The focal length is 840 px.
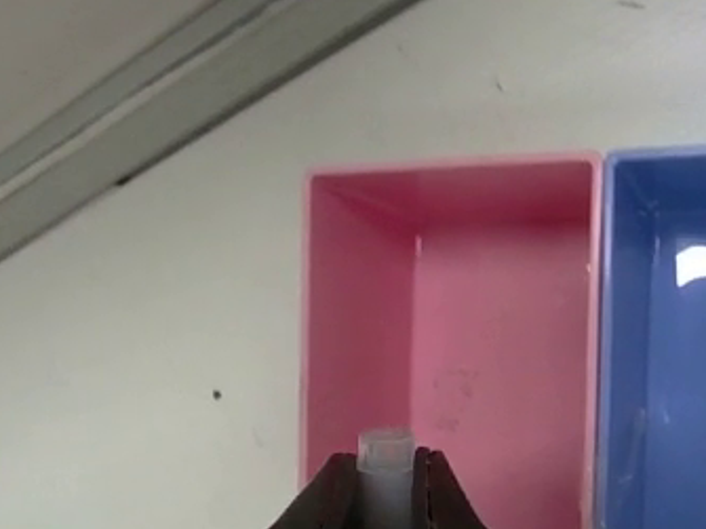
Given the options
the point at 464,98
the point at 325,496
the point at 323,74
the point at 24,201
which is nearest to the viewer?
the point at 325,496

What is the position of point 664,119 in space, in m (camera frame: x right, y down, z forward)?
(0.092, -0.043, 0.244)

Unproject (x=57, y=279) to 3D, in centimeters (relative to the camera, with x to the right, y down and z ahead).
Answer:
(-11.6, 0.7, 34.0)

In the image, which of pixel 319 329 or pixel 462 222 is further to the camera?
pixel 462 222

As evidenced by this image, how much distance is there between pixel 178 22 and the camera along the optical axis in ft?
1.076

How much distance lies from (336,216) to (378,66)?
8.5cm

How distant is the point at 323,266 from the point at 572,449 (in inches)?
3.73

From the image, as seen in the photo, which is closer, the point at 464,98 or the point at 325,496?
the point at 325,496

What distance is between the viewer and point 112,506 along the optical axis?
31.9 cm

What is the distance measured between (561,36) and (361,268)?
0.321ft

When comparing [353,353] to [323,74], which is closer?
[353,353]

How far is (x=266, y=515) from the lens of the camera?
289mm

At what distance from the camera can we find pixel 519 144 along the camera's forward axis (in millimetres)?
263

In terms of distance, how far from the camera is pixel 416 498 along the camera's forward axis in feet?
0.385

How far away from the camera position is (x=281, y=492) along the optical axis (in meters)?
0.288

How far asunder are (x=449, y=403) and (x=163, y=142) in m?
0.149

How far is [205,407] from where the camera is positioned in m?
0.304

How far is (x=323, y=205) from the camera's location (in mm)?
213

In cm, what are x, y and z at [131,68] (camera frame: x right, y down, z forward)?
(-8.4, -7.4, 33.6)

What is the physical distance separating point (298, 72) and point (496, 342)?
11.9cm

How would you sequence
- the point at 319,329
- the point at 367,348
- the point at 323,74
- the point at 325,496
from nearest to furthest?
the point at 325,496 < the point at 319,329 < the point at 367,348 < the point at 323,74

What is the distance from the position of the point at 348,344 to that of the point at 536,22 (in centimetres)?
11.9

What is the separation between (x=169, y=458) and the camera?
310 mm
